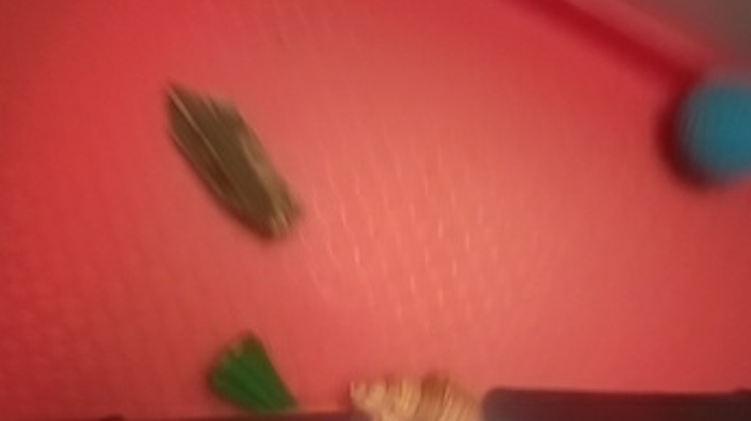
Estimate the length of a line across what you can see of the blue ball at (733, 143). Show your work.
Physical size ≈ 4.0 cm
Edges: (733, 79), (733, 179)
Apparent size = 179 − 79 = 100 px
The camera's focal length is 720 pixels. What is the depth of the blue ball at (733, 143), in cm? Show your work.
Depth = focal length × physical size ÷ apparent size = 720 × 4.0 ÷ 100 = 28.8 cm
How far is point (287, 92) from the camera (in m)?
0.28
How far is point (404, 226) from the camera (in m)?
0.28
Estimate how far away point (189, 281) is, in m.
0.26
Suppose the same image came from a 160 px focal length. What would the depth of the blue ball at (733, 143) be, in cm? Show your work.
Depth = focal length × physical size ÷ apparent size = 160 × 4.0 ÷ 100 = 6.4 cm
